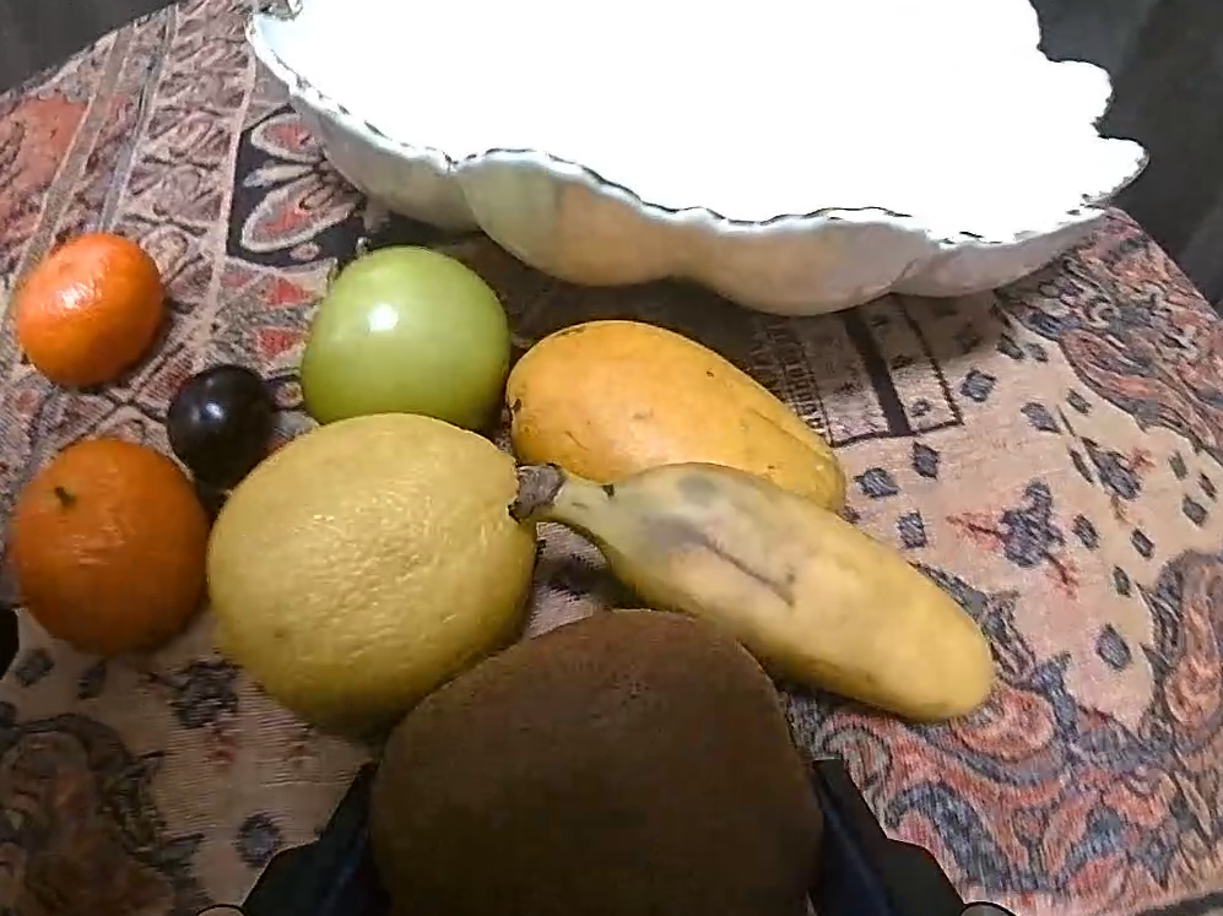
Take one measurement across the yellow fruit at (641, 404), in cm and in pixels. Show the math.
Physical size ≈ 6.3 cm
Edges: (507, 389), (803, 424)
Apparent size = √((803 - 507)² + (424 - 389)²) = 298 px
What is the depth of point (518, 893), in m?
0.082
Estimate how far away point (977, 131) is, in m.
0.217
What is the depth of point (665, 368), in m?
0.148
